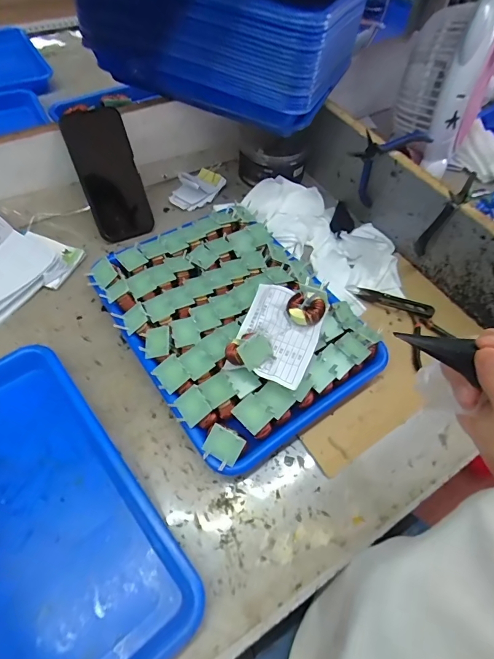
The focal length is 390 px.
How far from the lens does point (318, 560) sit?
1.224ft

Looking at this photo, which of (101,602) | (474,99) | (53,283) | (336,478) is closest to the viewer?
(101,602)

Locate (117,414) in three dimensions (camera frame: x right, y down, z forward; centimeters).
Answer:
(-14.4, 9.4, 43.3)

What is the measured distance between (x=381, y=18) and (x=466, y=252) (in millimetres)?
810

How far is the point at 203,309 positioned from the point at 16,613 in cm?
33.2

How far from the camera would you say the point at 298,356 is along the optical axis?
426 millimetres

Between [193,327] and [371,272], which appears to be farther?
[371,272]

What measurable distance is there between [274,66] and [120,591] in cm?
55.8

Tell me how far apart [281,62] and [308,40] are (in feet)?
0.119

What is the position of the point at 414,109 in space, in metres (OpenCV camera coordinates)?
(0.257, -0.337, 0.599)

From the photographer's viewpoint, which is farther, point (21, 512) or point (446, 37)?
point (446, 37)

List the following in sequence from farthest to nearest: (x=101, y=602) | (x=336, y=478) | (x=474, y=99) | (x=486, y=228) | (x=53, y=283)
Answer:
(x=474, y=99), (x=53, y=283), (x=486, y=228), (x=336, y=478), (x=101, y=602)

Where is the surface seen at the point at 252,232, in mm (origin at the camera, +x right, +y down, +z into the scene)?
(8, -134, 539)

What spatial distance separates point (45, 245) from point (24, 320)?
0.386ft

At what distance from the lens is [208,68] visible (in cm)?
47.3

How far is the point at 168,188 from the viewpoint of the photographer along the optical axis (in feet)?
2.072

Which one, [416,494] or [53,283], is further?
[53,283]

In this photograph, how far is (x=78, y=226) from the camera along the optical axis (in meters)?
0.589

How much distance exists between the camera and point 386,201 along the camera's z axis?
0.569m

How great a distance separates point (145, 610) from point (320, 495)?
7.50 inches

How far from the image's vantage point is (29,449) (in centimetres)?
40.2

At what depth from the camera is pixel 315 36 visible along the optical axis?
0.419m

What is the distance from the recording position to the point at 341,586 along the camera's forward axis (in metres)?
0.371
